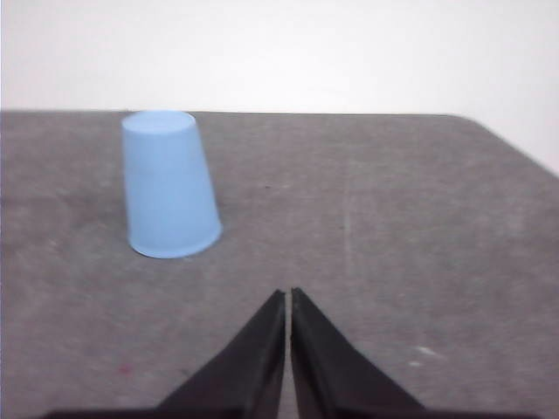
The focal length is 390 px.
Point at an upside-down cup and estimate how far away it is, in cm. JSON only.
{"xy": [169, 184], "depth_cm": 31.8}
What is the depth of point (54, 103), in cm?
68.3
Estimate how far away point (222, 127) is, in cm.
63.5
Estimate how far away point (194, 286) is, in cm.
31.1
